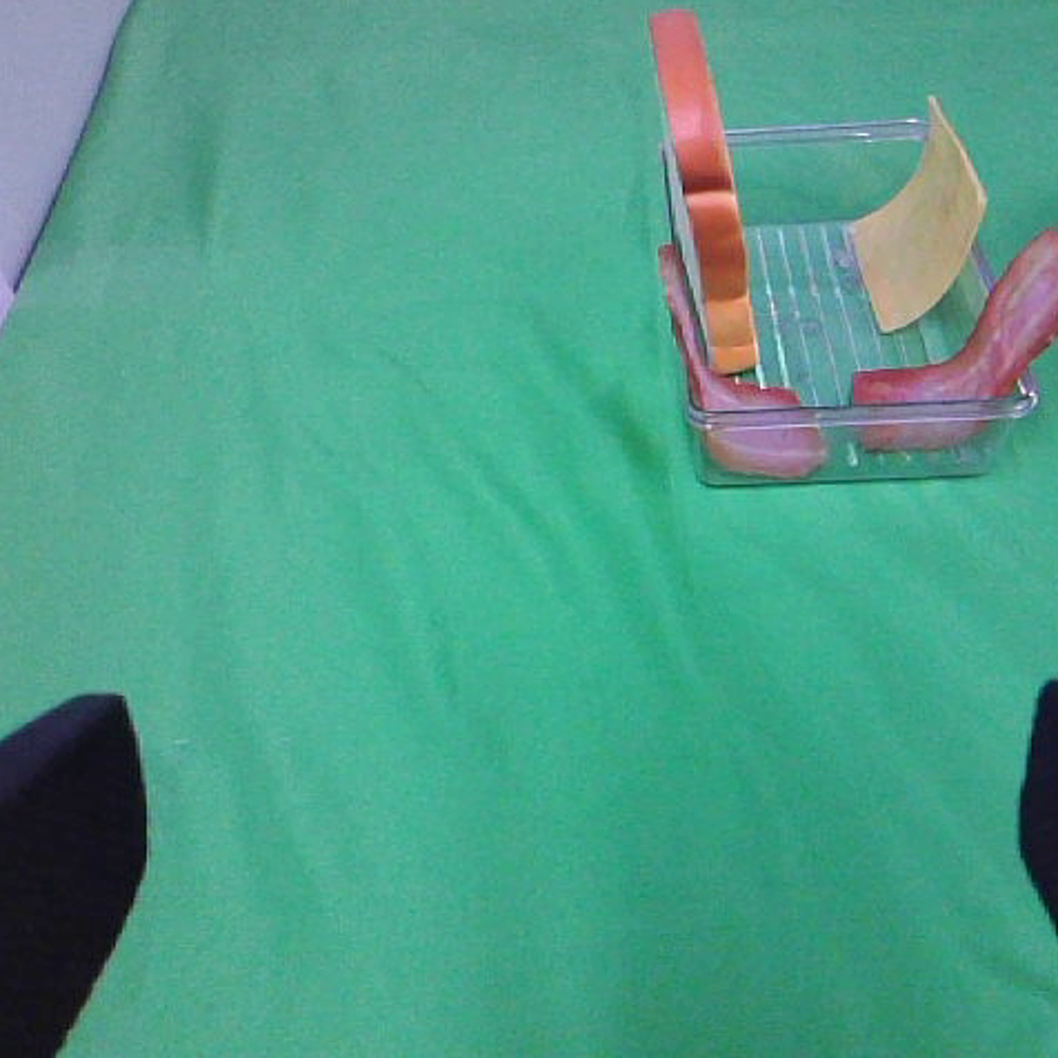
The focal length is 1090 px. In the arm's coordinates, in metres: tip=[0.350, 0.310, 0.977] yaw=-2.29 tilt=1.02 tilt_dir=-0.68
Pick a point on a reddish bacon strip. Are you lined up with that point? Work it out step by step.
Reddish bacon strip: pixel (1039, 292)
Spot straight below the gripper: below the picture
Error right in the picture ≈ 0.167 m
Error up in the picture ≈ 0.262 m
Picture right, in the arm's axes = (cos(yaw), sin(yaw)) = (cos(-2.29), sin(-2.29)) = (-0.659, -0.752)
Picture up, in the arm's axes = (-sin(yaw), cos(yaw)) = (0.752, -0.659)
Move = error right * picture right + error up * picture up = 0.167 * (-0.659, -0.752) + 0.262 * (0.752, -0.659) = (0.087, -0.298) m
Goal = tip + move = (0.350, 0.310) + (0.087, -0.298) = (0.437, 0.012) m
Distance to move = sqrt(0.087^2 + (-0.298)^2) = 0.310 m
Lined up (within 0.02 m)? 0.310 >= 0.02, so no
